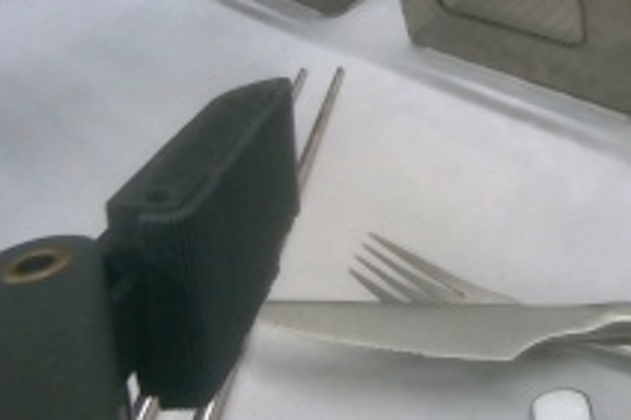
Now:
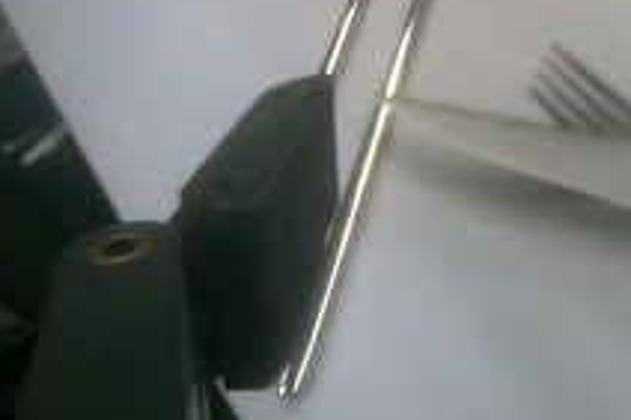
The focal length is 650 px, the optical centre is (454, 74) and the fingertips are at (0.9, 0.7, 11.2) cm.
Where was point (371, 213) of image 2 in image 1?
[227, 417]
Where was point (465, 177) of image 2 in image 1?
[314, 367]
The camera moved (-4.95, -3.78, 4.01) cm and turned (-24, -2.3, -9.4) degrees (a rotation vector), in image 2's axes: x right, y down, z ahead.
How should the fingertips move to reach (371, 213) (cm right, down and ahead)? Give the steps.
In image 1: (227, 417)
Lens distortion: small
Without the rotation = (227, 417) rotated by (24, 2.3, 9.4) degrees = (252, 83)
Disparity in y = 83 - 213 = -130 px
Pixels from centre = 83 - 74 = 9 px
Depth = (focal length × move down - pixels from centre × move ahead) / disparity = (650 × (-3.78) - 9 × 4.01) / (-130) = (-2457 - 36.09) / (-130) = -2493.09 / (-130) = 19.2 cm
Right of the camera = (x - centre x) × depth / focal length = (371 - 454) × 19.2 / 650 = -2.5 cm
Down from the camera = (y - centre y) × depth / focal length = (213 - 74) × 19.2 / 650 = 4.1 cm
From the fingertips = (right, down, depth) - fingertips = (-2.5, 4.1, 19.2) - (0.9, 0.7, 11.2) = (-3.4, 3.4, 8.0) cm
Would closing now pinch that exact spot? no
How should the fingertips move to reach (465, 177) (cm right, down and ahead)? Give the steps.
In image 1: (314, 367)
Lens distortion: small
Without the rotation = (314, 367) rotated by (24, 2.3, 9.4) degrees = (331, 55)
Disparity in x = 331 - 465 = -134 px
Pixels from centre = 331 - 454 = -123 px
Depth = (focal length × move right - pixels from centre × move ahead) / disparity = (650 × (-4.95) - (-123) × 4.01) / (-134) = (-3217.5 - (-493.23)) / (-134) = -2724.27 / (-134) = 20.3 cm
Right of the camera = (x - centre x) × depth / focal length = (465 - 454) × 20.3 / 650 = 0.3 cm
Down from the camera = (y - centre y) × depth / focal length = (177 - 74) × 20.3 / 650 = 3.2 cm
From the fingertips = (right, down, depth) - fingertips = (0.3, 3.2, 20.3) - (0.9, 0.7, 11.2) = (-0.6, 2.5, 9.1) cm
Would closing now pinch that exact spot? no
